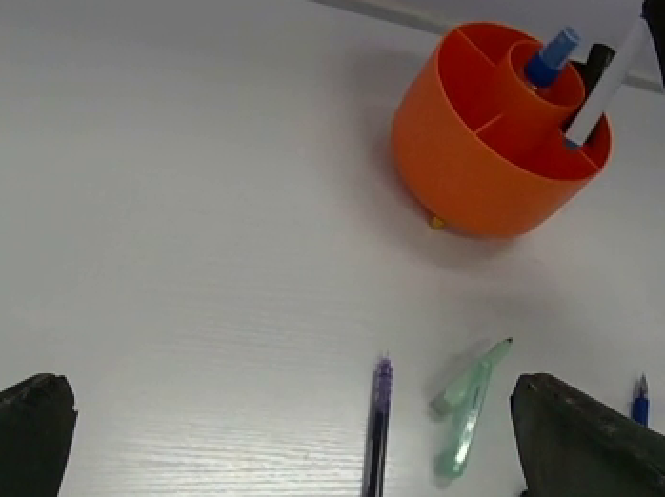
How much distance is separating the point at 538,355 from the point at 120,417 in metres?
0.30

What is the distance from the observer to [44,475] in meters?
0.13

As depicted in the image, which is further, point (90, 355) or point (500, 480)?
point (500, 480)

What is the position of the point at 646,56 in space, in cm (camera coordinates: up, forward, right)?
(20.3, 80.8, 33.3)

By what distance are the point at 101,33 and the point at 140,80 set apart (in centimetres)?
4.8

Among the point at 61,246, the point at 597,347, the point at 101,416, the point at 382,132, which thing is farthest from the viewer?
the point at 382,132

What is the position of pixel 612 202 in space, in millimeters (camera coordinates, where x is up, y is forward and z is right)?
(40, 672, 250)

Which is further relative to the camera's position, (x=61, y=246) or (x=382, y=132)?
(x=382, y=132)

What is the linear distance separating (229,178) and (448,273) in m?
0.17

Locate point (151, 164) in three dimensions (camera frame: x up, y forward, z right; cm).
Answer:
(5.5, 49.6, -12.0)

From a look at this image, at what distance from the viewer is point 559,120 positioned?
0.52 meters

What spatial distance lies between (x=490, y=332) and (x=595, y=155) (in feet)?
0.49

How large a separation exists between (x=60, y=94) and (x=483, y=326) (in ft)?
1.08

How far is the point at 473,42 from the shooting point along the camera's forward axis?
0.56 metres

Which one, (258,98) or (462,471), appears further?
(258,98)

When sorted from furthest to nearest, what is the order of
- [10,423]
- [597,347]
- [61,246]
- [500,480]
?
[597,347], [500,480], [61,246], [10,423]

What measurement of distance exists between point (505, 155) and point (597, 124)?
8.0 centimetres

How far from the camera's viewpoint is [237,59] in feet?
1.91

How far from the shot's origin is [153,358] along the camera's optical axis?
0.42 m

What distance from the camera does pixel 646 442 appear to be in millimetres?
101

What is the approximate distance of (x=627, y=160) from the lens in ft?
2.35

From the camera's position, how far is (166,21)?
1.887 ft

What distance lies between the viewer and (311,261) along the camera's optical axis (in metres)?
0.50
